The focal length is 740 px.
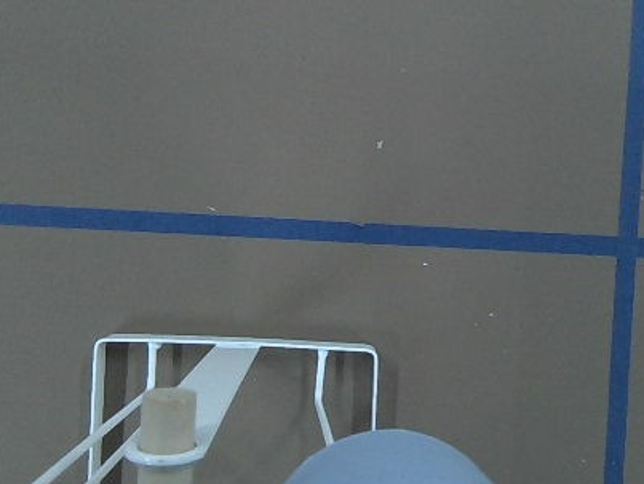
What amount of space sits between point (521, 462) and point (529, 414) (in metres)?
0.024

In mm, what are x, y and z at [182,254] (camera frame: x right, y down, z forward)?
(-66, 6, 362)

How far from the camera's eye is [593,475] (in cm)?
36.0

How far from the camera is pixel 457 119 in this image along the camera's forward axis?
0.358 metres

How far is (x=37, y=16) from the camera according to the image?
0.362 metres

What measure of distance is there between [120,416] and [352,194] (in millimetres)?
152

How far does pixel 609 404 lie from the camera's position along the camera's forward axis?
1.177 ft

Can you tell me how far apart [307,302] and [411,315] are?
0.168ft

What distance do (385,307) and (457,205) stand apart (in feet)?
0.201

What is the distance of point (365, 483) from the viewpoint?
0.163 meters

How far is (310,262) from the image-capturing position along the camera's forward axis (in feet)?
1.184

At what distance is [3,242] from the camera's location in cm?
36.4

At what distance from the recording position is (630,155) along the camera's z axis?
0.357 meters

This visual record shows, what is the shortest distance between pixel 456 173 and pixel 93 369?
196mm

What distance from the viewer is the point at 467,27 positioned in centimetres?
35.7

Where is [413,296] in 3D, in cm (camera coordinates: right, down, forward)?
(4.5, 2.7, 36.0)

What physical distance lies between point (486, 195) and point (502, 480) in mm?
142

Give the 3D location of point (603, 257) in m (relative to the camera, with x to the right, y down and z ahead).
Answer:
(0.139, 0.008, 0.358)
